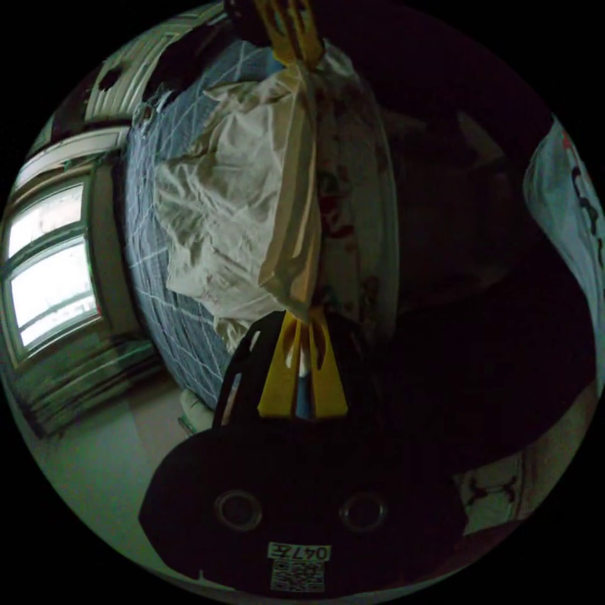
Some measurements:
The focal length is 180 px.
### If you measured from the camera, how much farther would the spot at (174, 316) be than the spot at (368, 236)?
46cm

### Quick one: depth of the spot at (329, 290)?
24cm

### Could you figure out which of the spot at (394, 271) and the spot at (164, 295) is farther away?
The spot at (164, 295)

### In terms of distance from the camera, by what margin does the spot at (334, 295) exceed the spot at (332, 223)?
4cm

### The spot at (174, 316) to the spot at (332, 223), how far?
78cm

